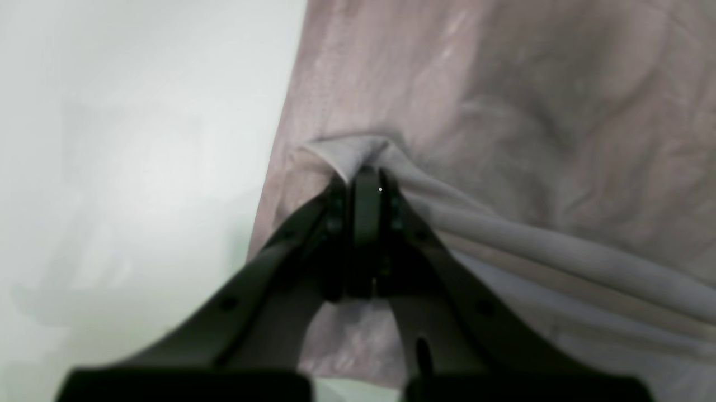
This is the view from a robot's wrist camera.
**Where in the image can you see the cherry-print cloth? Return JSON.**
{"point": null}

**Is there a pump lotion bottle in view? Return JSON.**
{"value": false}

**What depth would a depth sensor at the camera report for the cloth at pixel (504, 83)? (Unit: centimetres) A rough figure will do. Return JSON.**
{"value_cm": 14}

